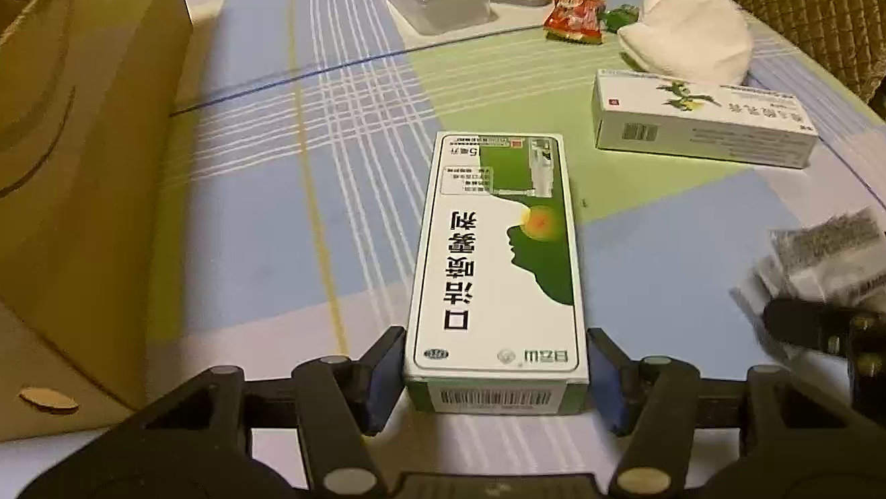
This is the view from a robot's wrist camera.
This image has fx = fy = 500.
How wide is the green-and-white carton located at column 498, row 260, so I know how far to open the claw?
a. 2.7 centimetres
b. 1.4 centimetres
c. 10.6 centimetres
d. 5.4 centimetres
d. 5.4 centimetres
Which one is closer up, the white carton located at column 703, row 122 or the green-and-white carton located at column 498, row 260?
a. the white carton
b. the green-and-white carton
b. the green-and-white carton
